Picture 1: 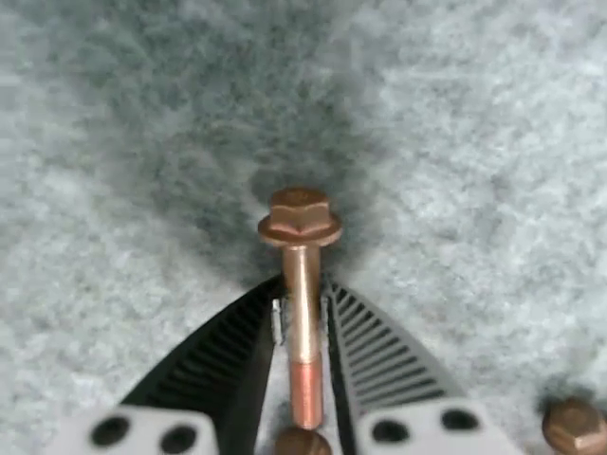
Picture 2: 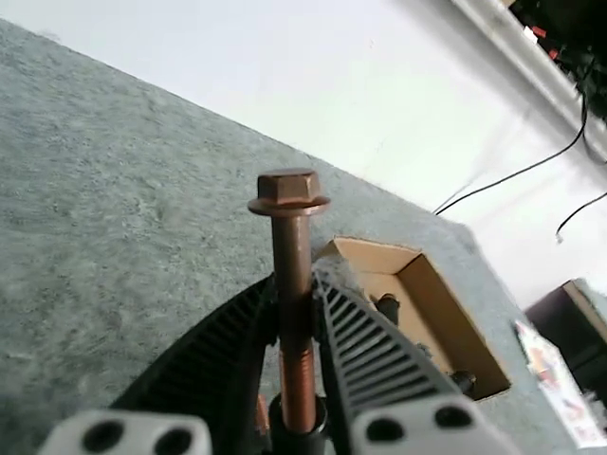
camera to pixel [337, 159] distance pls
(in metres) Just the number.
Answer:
0.602
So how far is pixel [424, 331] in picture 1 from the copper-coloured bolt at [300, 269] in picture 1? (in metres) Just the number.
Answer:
0.046
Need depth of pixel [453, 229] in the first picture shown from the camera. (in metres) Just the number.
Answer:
0.114
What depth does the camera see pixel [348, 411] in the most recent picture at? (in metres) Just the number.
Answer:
0.081
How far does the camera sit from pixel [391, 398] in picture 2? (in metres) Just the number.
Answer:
0.083
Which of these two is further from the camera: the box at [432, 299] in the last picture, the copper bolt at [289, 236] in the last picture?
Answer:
box
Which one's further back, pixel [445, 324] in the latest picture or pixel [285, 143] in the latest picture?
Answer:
pixel [285, 143] in the latest picture
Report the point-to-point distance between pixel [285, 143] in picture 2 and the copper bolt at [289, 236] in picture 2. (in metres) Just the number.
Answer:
0.453
